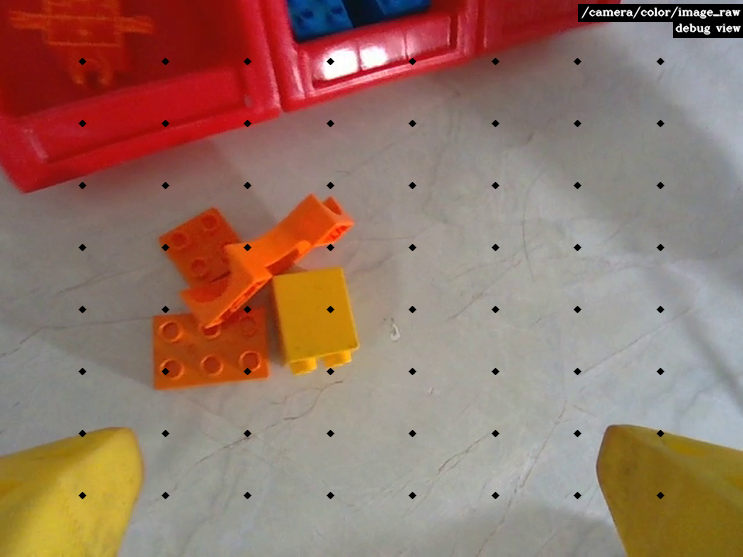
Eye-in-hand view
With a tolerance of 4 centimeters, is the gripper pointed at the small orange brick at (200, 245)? no
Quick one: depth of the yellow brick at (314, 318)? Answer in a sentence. It's 19.9 centimeters away.
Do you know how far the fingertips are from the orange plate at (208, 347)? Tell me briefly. 12.5 centimeters.
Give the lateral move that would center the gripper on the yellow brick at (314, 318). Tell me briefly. About 2.3 centimeters to the left, I think.
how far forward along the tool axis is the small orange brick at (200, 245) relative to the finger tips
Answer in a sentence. The small orange brick at (200, 245) is 13.4 centimeters ahead.
